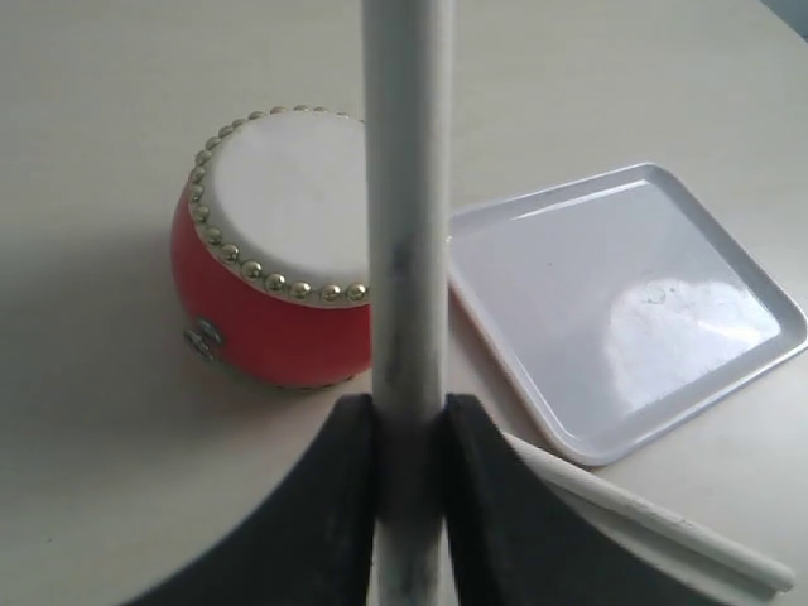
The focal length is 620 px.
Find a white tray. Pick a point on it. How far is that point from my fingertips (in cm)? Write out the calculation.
Where the fingertips would meet: pixel (410, 440), depth ≈ 12.0 cm
White tray: pixel (758, 317), depth ≈ 46.8 cm
Forward = object depth - fingertip depth = 46.8 - 12.0 = 34.8 cm
Right of the fingertips ≈ 26.4 cm
Down from the fingertips ≈ 0.0 cm
Distance = √(forward² + right² + down²) = √(34.8² + 26.4² + 0.0²) = 43.7 cm
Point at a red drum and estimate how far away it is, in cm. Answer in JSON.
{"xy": [280, 270], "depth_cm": 26.6}
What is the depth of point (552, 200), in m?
0.49
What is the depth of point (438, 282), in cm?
9.6
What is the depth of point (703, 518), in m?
0.36
